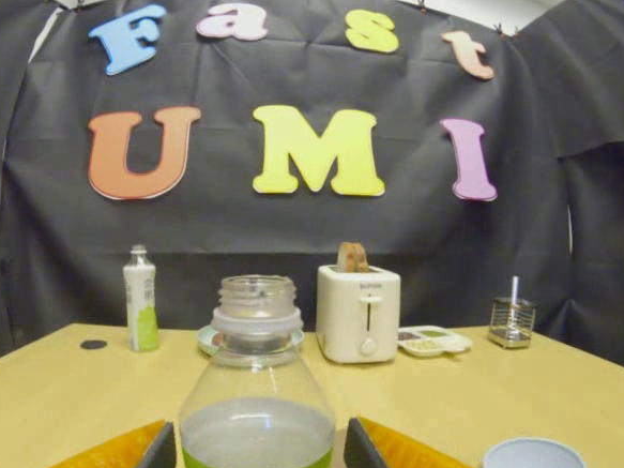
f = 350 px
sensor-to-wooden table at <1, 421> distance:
199 millimeters.
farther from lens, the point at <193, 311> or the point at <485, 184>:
The point at <485, 184>.
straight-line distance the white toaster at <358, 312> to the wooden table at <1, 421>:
524 millimeters.
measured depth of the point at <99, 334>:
606 millimeters.
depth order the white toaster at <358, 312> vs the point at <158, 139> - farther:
The point at <158, 139>.
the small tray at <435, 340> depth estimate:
603 millimeters.
